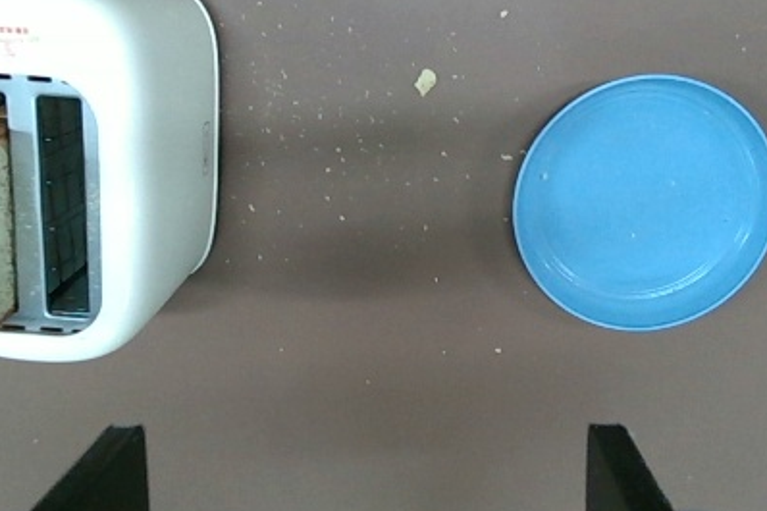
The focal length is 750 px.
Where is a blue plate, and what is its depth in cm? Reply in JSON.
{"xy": [648, 184], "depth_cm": 56.5}
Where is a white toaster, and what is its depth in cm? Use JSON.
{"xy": [99, 54], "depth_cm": 39.3}
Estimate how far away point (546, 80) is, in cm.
55.4
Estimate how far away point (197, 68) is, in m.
0.496
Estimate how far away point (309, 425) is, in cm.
62.2
